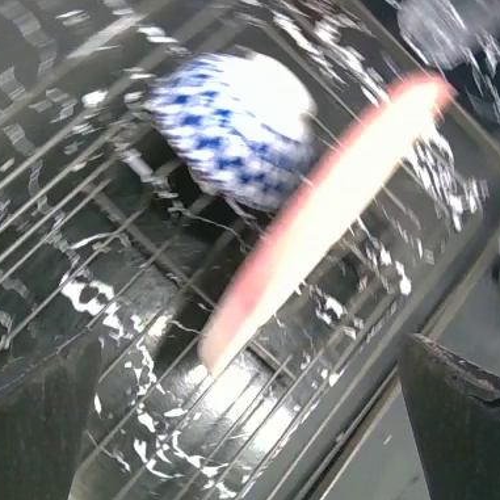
the patterned bowl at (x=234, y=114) side-to-side offset from the gripper axis: 0.013 meters to the left
fingertip plane to the patterned bowl: 0.178 meters
